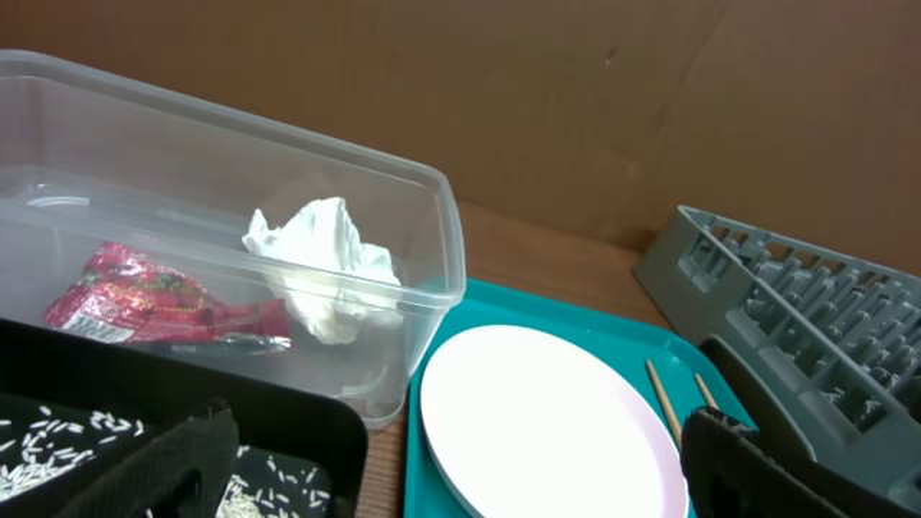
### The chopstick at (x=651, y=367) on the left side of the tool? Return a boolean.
false

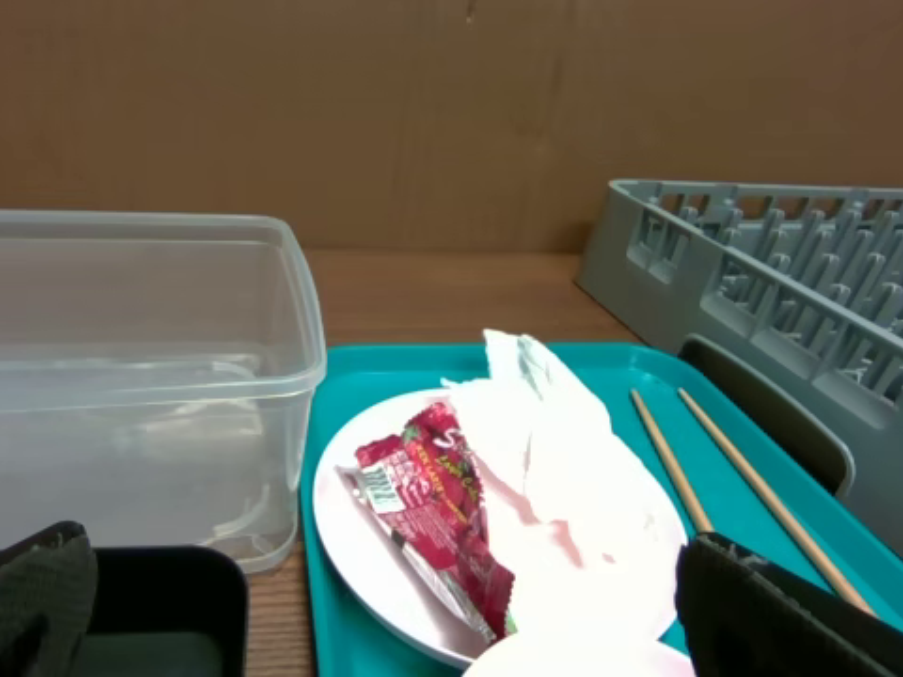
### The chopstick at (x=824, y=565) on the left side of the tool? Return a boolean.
false

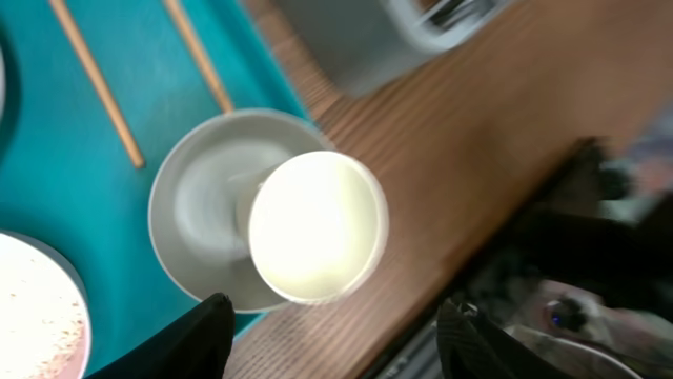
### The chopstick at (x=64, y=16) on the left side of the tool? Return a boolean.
true

